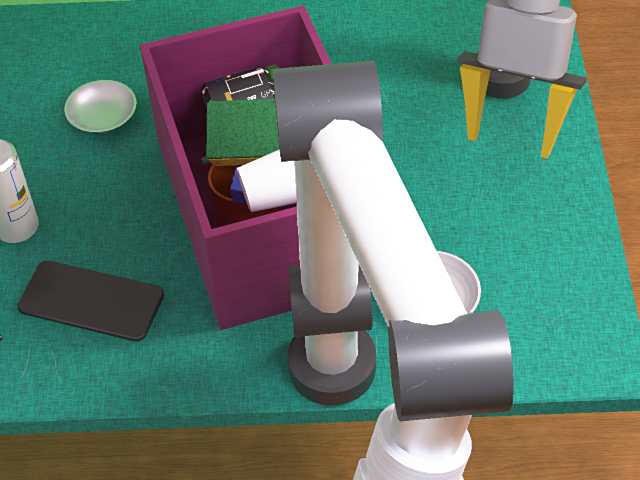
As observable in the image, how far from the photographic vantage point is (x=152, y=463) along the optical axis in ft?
6.826

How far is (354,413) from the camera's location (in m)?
1.380

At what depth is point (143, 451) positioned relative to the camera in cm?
209.5

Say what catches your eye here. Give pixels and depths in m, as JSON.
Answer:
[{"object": "bowl", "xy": [100, 106], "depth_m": 1.651}]

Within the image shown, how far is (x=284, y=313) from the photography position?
1.450 metres

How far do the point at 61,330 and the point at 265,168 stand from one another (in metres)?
0.304

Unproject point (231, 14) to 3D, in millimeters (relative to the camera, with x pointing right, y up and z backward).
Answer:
(-122, 310, -1756)

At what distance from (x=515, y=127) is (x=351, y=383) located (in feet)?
1.470

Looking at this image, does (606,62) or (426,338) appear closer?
(426,338)

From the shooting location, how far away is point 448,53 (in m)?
1.698

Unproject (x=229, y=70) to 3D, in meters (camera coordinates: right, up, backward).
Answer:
(-0.109, 0.205, -1.544)

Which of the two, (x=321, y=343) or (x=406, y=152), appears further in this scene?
(x=406, y=152)

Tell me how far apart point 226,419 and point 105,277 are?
23.1 cm

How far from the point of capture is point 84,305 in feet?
4.772

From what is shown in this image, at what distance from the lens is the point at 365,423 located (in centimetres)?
211.5

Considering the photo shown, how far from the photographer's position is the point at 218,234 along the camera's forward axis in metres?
1.306

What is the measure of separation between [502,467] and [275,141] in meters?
0.859

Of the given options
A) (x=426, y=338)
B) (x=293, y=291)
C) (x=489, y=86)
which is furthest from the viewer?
(x=489, y=86)
